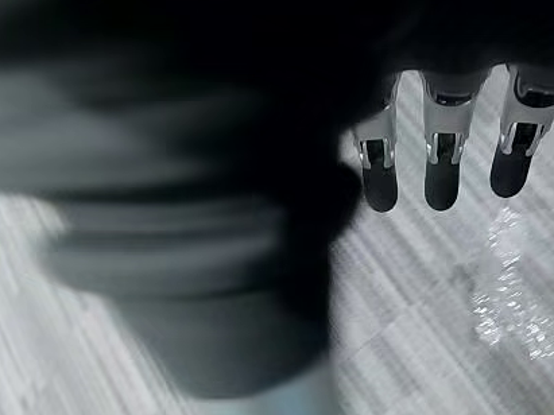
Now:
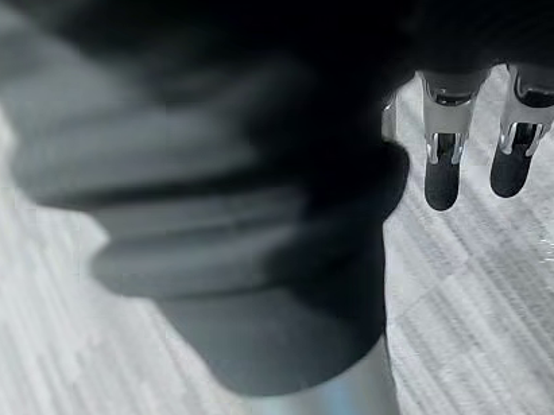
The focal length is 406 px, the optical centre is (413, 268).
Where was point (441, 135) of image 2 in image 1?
on the gripper
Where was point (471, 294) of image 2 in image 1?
[412, 341]
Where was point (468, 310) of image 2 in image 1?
[410, 356]
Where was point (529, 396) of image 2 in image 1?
out of view
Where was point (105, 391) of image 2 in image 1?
out of view
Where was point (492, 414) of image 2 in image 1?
out of view
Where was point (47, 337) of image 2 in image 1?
out of view
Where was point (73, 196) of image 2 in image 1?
on the gripper
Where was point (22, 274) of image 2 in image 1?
out of view
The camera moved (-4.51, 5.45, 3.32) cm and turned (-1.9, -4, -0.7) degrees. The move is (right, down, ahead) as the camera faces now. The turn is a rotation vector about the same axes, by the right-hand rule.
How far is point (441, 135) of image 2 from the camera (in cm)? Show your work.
In image 1: it moves with the camera, so can't triangulate
Depth by eye ~ 11.8 cm
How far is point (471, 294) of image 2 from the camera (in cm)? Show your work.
In image 1: (412, 341)
Lens distortion: small
With the camera's turn undone = (412, 341) rotated by (1.9, 4, 0.7) degrees = (440, 327)
Disparity in y = 327 - 294 = 33 px
Pixels from centre = 327 - 268 = 59 px
Depth = (focal length * move down - pixels from centre * move ahead) / disparity = (406 * 5.45 - 59 * 3.32) / 33 = (2212.7 - 195.88) / 33 = 2016.82 / 33 = 61.1 cm
